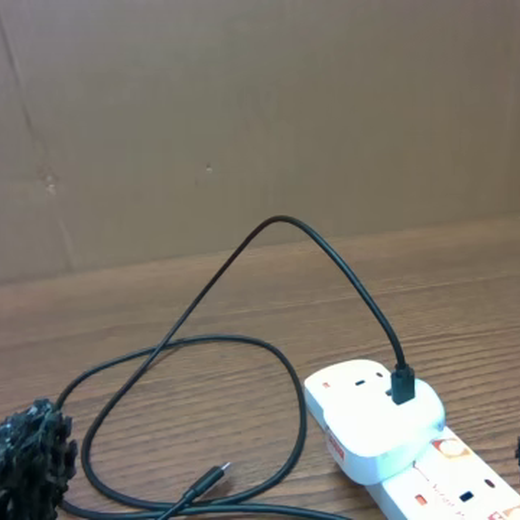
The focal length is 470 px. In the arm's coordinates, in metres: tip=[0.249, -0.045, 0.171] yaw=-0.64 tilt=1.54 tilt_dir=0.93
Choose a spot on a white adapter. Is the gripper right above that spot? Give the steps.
White adapter: pixel (371, 419)
Going straight down, the gripper lands: below the picture
Gap right in the picture: about 0.029 m
Gap up in the picture: about 0.132 m
Picture right, in the arm's axes = (cos(yaw), sin(yaw)) = (cos(-0.64), sin(-0.64)) = (0.802, -0.597)
Picture up, in the arm's axes = (-sin(yaw), cos(yaw)) = (0.597, 0.802)
Move = gap right * picture right + gap up * picture up = 0.029 * (0.802, -0.597) + 0.132 * (0.597, 0.802) = (0.102, 0.089) m
Target = tip + move = (0.249, -0.045) + (0.102, 0.089) = (0.351, 0.044) m
Distance to move = sqrt(0.102^2 + 0.089^2) = 0.135 m
Lined up (within 0.02 m)? 0.135 >= 0.02, so no
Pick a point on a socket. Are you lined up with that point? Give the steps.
Socket: pixel (462, 496)
Going straight down, the gripper lands: below the picture
Gap right in the picture: about 0.074 m
Gap up in the picture: about 0.099 m
Picture right, in the arm's axes = (cos(yaw), sin(yaw)) = (cos(-0.64), sin(-0.64)) = (0.802, -0.597)
Picture up, in the arm's axes = (-sin(yaw), cos(yaw)) = (0.597, 0.802)
Move = gap right * picture right + gap up * picture up = 0.074 * (0.802, -0.597) + 0.099 * (0.597, 0.802) = (0.118, 0.035) m
Target = tip + move = (0.249, -0.045) + (0.118, 0.035) = (0.367, -0.010) m
Distance to move = sqrt(0.118^2 + 0.035^2) = 0.123 m
Lined up (within 0.02 m)? 0.123 >= 0.02, so no
